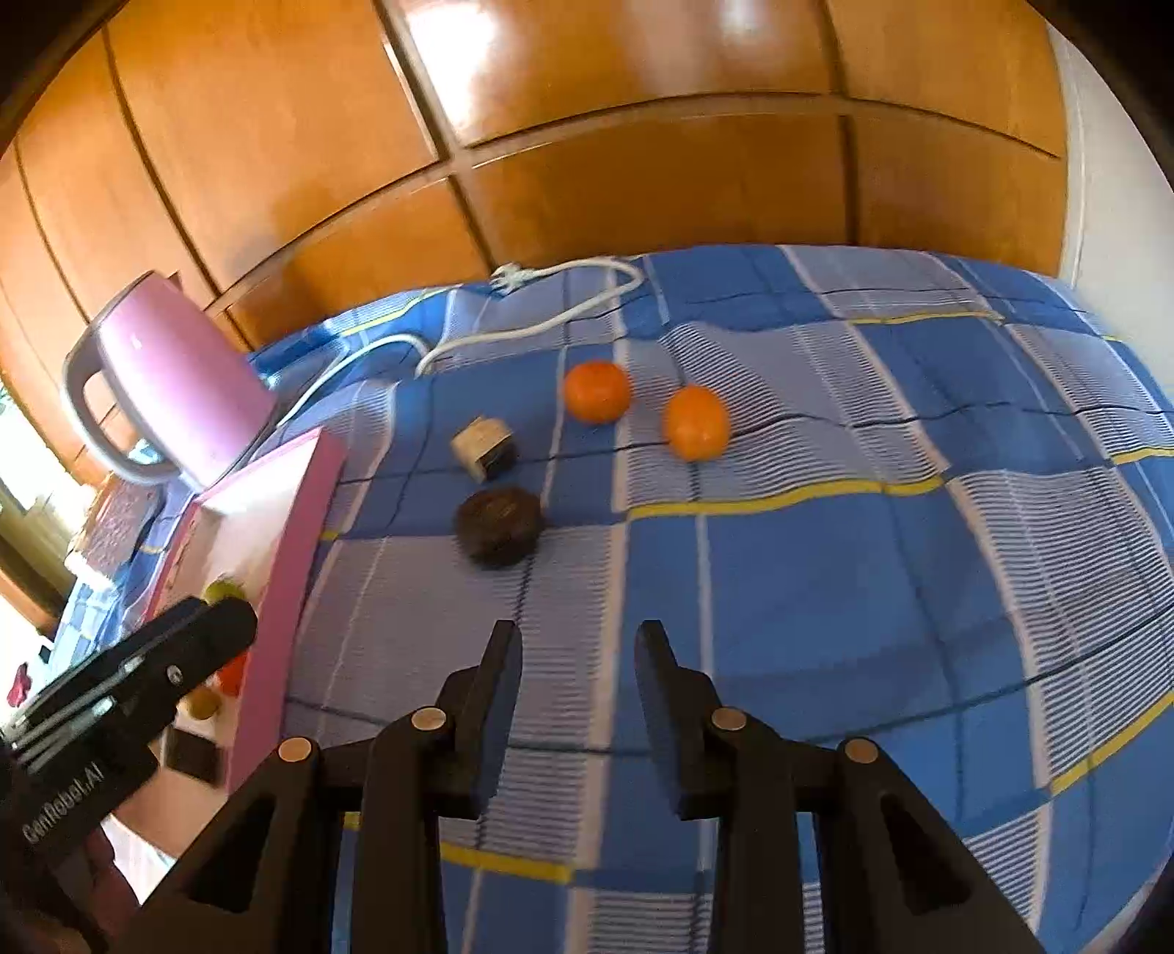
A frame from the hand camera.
In this frame rotated by 180 degrees, is the dark round fruit @ (499, 525) to the left or right of the orange @ (695, 422)? right
If some code reports x(the orange @ (695, 422)) < x(the dark round fruit @ (499, 525)) for this photo, which way across the image, left or right, does its x-axis run? left
